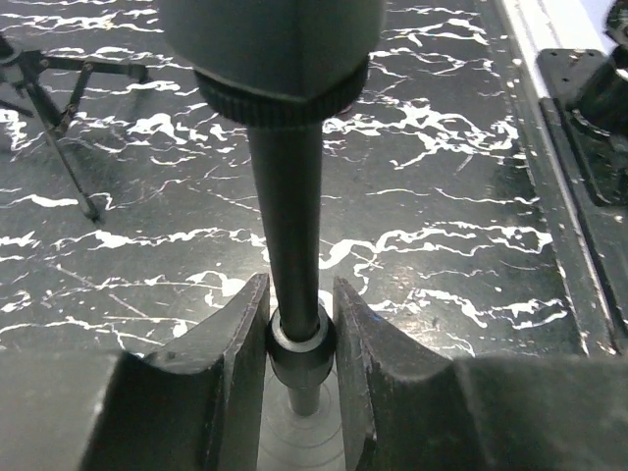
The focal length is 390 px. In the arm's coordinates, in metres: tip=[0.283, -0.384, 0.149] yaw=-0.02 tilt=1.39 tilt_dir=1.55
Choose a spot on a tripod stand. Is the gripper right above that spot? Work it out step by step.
Tripod stand: at (23, 66)
Going straight down, the gripper lands at: (306, 359)
Gap right in the picture ≈ -0.212 m
Gap up in the picture ≈ 0.194 m
Picture right, in the arm's axes = (cos(yaw), sin(yaw)) = (cos(-0.02), sin(-0.02)) = (1.000, -0.020)
Picture up, in the arm's axes = (-sin(yaw), cos(yaw)) = (0.020, 1.000)
Move = gap right × picture right + gap up × picture up = -0.212 × (1.000, -0.020) + 0.194 × (0.020, 1.000) = (-0.208, 0.198) m
Target = tip + move = (0.283, -0.384) + (-0.208, 0.198) = (0.075, -0.186) m
Length of the move = √((-0.208)² + 0.198²) = 0.287 m
Lined up (within 0.02 m)? 0.287 ≥ 0.02, so no
